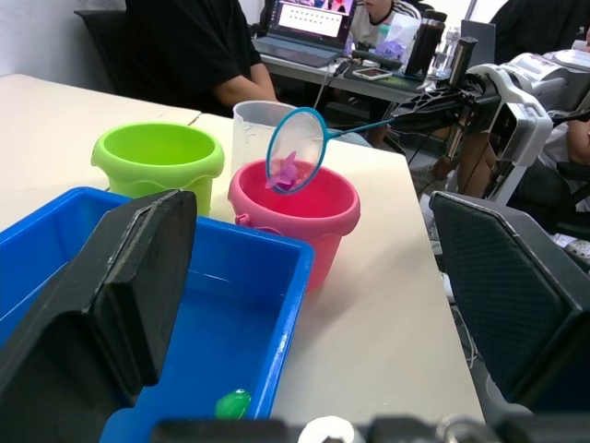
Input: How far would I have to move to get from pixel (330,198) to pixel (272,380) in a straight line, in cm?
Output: The distance is about 21.8 cm.
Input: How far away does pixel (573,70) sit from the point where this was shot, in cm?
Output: I'd estimate 34.9 cm.
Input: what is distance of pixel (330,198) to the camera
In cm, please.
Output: The depth is 36.5 cm.
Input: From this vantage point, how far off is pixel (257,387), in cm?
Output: I'd say 17.3 cm.
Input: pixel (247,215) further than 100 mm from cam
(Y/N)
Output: Y.
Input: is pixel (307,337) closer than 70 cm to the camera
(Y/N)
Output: Y.
